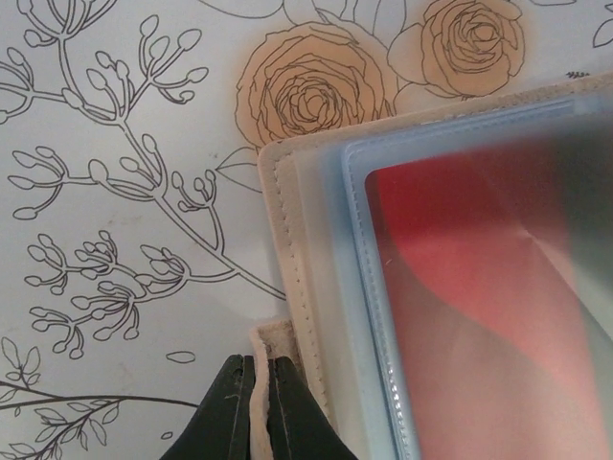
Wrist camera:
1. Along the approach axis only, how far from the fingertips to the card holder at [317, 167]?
0.021m
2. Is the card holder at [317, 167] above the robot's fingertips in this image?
yes
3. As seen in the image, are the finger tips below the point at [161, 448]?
no
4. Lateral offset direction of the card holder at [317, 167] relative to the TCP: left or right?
right
